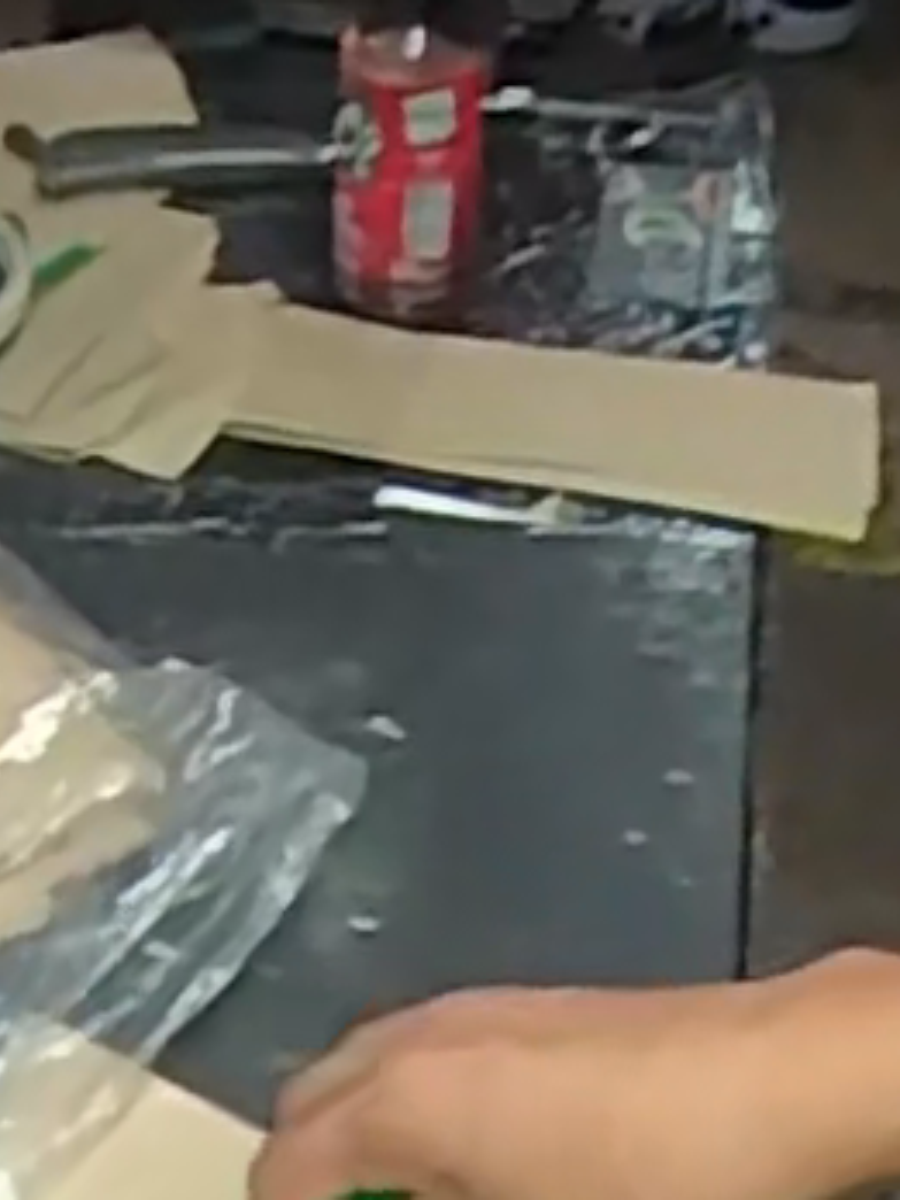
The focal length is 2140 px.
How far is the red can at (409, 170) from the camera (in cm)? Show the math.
Opposite edges: (413, 28), (399, 316)
Physical span ≈ 10.8 cm
Span in pixels = √((413 - 399)² + (316 - 28)²) = 288 px
Distance from the camera = focal length × physical span / span in pixels = 2140 × 10.8 / 288 = 80.2 cm
